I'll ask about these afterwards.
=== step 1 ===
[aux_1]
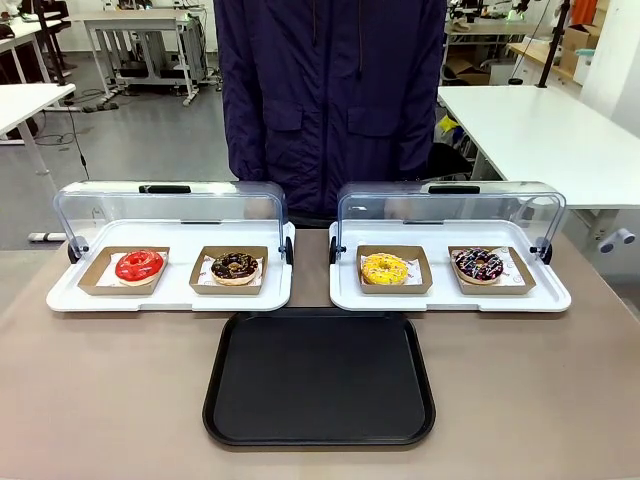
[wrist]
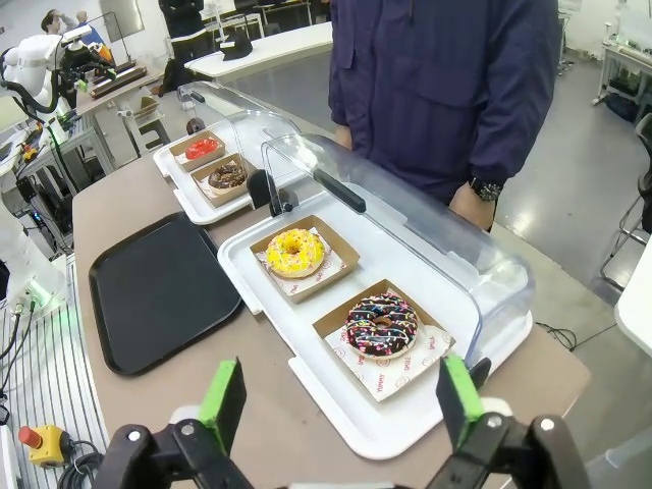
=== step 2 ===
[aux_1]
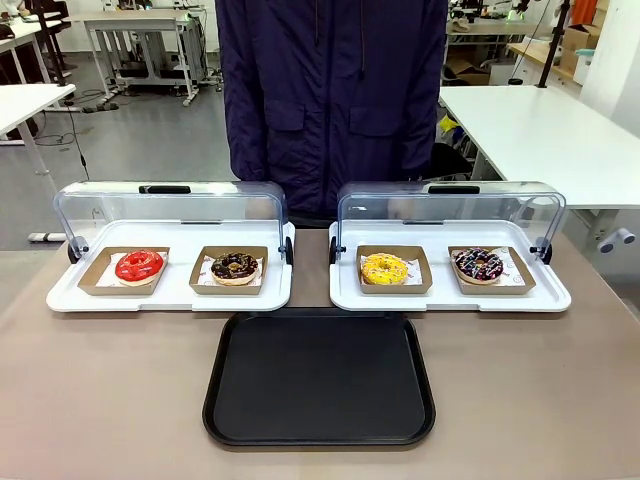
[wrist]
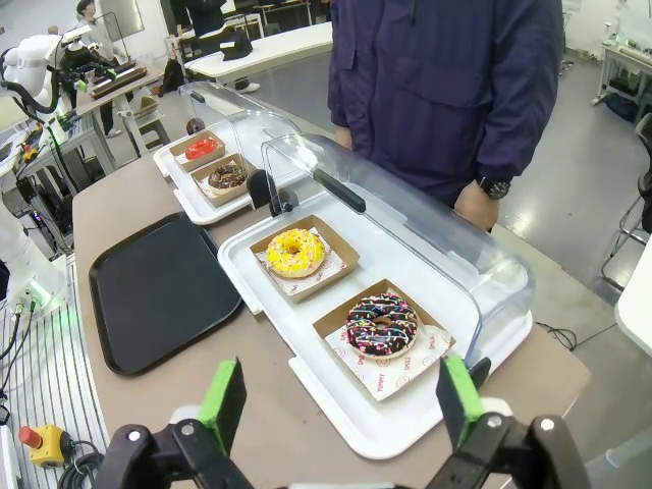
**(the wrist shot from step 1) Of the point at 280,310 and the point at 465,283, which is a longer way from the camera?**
point at 280,310

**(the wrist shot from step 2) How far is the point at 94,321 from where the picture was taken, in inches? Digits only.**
22.8

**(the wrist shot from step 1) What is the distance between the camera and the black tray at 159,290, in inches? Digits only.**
24.0

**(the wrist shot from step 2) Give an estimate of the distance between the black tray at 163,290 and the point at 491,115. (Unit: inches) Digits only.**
25.7

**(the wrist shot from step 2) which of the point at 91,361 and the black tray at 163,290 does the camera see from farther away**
black tray at 163,290

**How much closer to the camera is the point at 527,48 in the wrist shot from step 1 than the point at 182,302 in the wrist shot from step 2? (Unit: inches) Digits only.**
5.7

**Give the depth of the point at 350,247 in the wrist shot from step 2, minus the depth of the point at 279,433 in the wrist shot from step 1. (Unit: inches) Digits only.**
6.4

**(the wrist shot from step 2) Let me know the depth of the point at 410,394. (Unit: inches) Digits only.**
16.6

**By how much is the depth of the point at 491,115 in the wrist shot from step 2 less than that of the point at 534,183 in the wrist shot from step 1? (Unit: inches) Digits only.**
57.1

